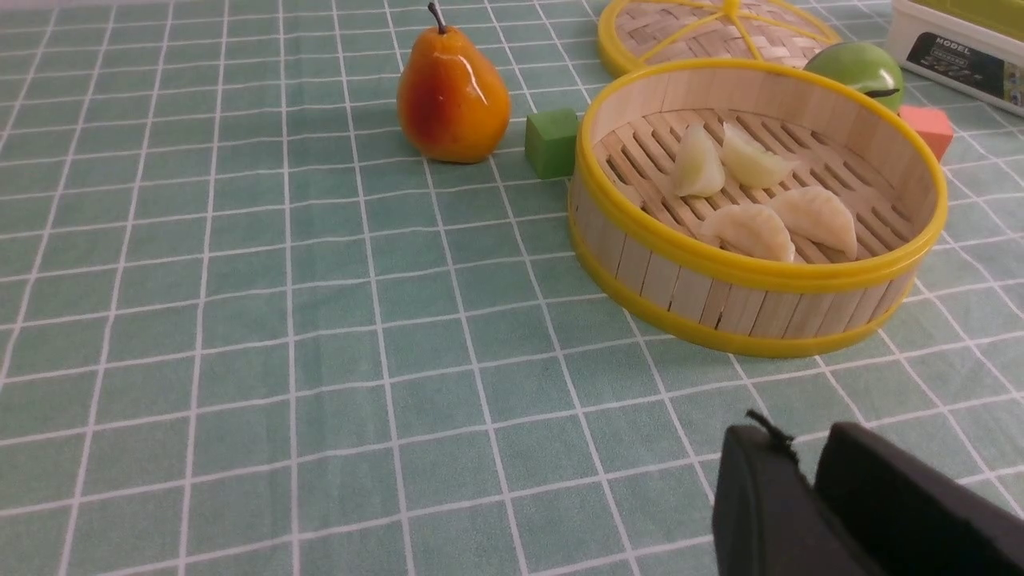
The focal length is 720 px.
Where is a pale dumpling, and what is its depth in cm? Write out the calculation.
Pixel: (758, 169)
Edges: (722, 145), (781, 180)
Apparent size = √((781 - 722)² + (180 - 145)²) = 69 px
Physical size ≈ 4.5 cm
Depth = focal length × physical size / apparent size = 720 × 4.5 / 69 = 47.0 cm
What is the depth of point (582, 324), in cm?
42.8
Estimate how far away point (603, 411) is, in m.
0.387
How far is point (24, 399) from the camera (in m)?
0.369
